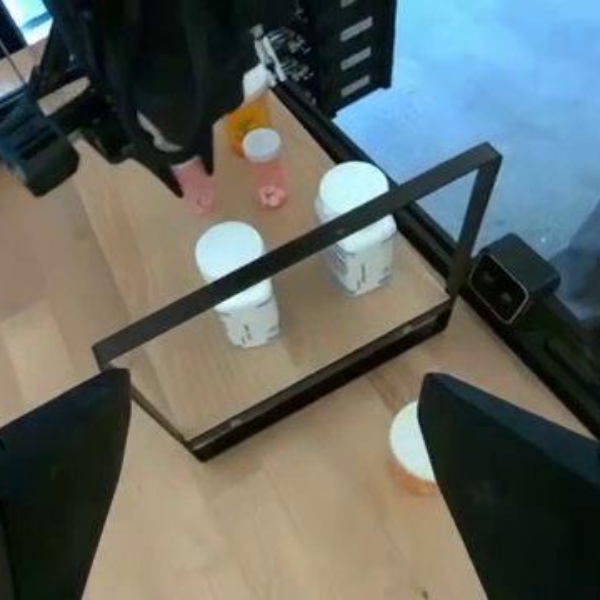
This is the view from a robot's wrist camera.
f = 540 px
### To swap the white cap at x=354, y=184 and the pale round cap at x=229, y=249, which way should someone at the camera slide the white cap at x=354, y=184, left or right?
left

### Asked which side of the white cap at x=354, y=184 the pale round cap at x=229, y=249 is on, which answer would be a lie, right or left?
right

